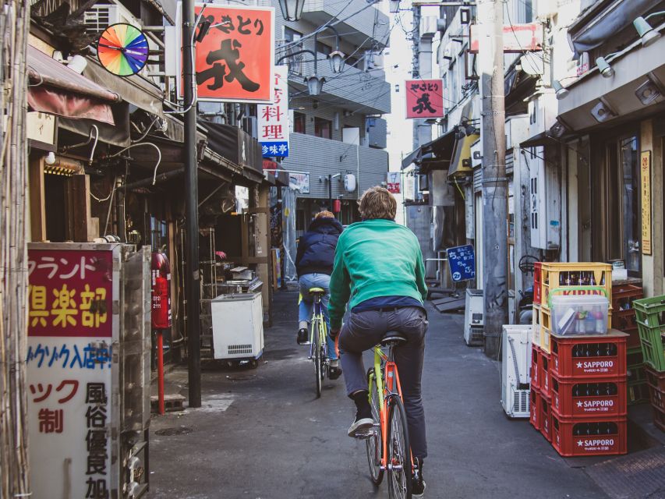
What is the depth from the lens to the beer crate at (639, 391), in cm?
710.5
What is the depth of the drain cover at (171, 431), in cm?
699.6
